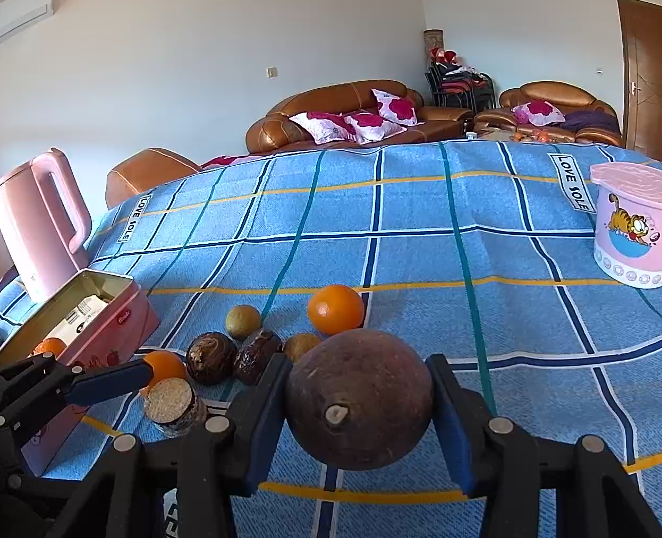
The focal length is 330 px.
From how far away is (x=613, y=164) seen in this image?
200 mm

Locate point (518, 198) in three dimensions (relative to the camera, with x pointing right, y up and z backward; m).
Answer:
(0.194, 0.076, -0.295)

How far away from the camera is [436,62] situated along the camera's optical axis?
10.588 feet

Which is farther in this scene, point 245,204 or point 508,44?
point 508,44

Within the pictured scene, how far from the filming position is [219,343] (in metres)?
0.204

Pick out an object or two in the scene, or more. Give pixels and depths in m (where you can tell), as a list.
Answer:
- large brown round fruit (359, 398): 0.085 m
- pink kettle (41, 219)
- pink lidded cartoon tub (639, 225)

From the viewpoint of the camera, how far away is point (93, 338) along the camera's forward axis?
0.666ft

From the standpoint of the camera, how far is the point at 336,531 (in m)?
0.109

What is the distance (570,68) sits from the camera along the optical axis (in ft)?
7.894

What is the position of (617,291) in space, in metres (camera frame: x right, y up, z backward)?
(0.227, -0.017, -0.185)

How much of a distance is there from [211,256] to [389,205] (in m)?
0.201

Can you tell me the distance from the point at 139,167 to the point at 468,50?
4028 mm

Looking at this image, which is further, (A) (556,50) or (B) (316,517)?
(A) (556,50)

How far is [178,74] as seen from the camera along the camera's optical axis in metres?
1.931

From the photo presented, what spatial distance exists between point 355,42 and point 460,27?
5.179 ft

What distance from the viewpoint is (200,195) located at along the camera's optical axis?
438mm

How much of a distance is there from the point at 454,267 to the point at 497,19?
14.199ft

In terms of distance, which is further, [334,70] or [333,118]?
[334,70]
